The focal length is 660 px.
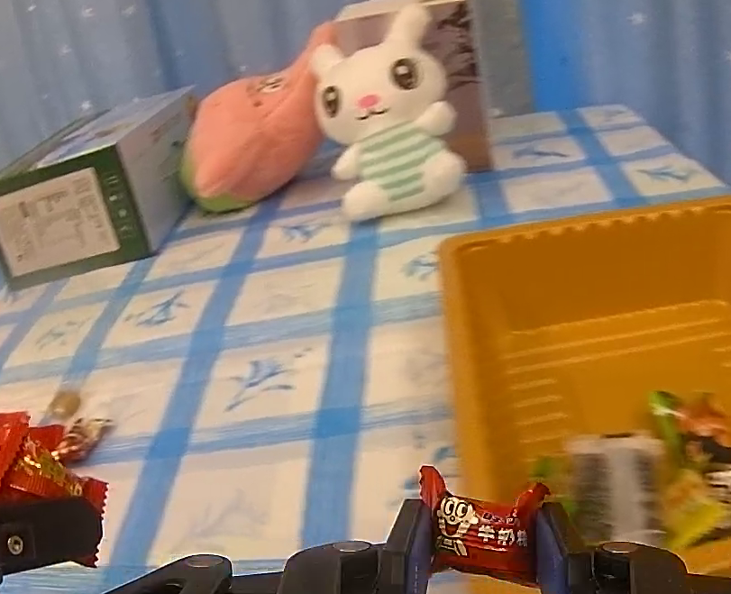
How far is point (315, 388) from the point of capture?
438 mm

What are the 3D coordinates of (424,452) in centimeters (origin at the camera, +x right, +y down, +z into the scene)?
(3.1, 8.5, 36.4)

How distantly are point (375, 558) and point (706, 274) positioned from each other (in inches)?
15.25

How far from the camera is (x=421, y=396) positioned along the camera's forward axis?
1.331ft

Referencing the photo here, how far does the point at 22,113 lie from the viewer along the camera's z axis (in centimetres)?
112.7

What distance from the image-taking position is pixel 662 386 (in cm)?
35.9

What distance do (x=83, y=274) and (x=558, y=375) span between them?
0.535 m

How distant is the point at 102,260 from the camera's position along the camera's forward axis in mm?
695

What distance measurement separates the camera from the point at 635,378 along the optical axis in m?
0.370

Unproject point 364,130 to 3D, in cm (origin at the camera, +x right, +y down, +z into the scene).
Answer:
(-0.4, -15.1, 60.4)

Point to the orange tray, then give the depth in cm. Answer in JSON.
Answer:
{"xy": [710, 311], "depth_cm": 40.4}

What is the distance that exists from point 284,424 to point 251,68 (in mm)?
686

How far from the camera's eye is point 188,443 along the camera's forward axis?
1.372 feet

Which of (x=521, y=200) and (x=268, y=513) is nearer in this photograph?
(x=268, y=513)

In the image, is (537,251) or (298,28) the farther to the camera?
(298,28)

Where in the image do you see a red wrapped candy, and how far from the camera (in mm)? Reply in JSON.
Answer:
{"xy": [485, 527], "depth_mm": 131}

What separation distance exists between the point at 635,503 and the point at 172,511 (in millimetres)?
255

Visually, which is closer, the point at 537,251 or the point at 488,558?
the point at 488,558

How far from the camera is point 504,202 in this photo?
0.605m
